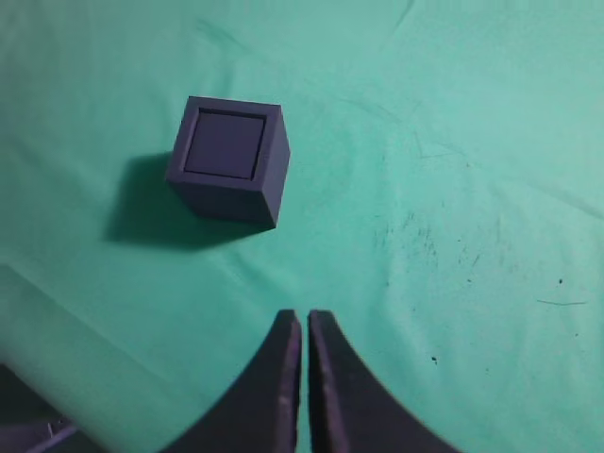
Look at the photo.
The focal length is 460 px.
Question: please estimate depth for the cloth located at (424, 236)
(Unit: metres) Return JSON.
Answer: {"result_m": 0.416}

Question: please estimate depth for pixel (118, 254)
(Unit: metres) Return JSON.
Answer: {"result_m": 0.430}

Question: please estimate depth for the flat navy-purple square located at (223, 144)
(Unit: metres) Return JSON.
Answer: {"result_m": 0.376}

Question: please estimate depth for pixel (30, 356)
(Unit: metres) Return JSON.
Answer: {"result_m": 0.399}

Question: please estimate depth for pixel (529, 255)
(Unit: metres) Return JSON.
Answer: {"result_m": 0.400}

